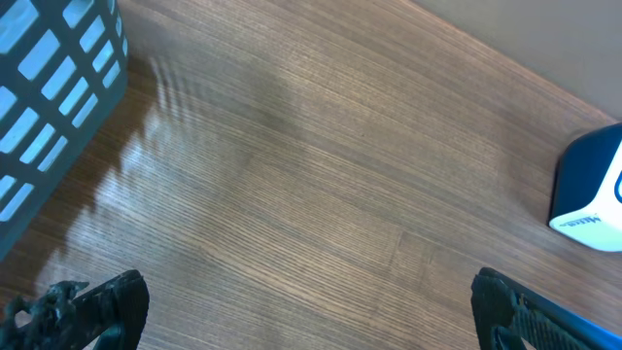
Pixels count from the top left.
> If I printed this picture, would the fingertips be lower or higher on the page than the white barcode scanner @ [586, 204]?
lower
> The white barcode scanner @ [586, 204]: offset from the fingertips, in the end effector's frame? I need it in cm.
right 27.4, then down 9.0, then forward 19.7
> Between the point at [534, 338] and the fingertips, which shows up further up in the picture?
the fingertips
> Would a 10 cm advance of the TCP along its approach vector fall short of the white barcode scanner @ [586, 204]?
yep
